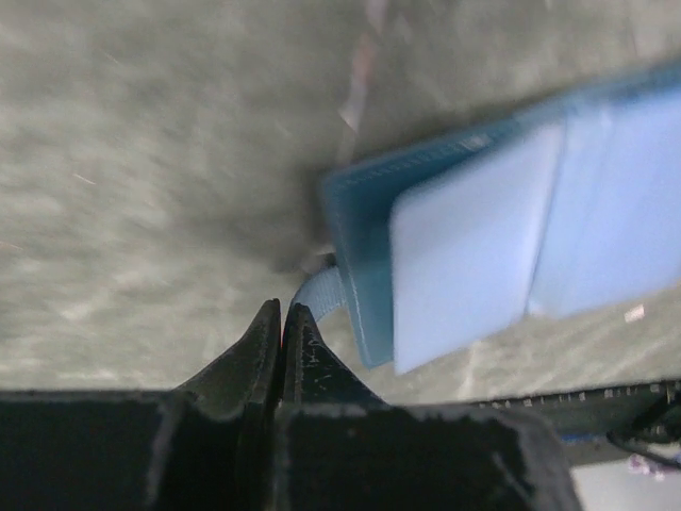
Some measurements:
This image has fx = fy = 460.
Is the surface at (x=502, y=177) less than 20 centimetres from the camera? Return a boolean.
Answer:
true
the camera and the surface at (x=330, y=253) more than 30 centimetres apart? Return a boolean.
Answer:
false
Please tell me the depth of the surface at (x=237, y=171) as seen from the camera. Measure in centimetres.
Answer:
around 13.0 centimetres
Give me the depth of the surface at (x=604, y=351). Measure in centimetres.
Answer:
around 26.4 centimetres
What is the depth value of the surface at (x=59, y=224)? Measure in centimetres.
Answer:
around 12.7 centimetres
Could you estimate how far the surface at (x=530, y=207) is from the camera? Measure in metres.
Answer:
around 0.149 metres
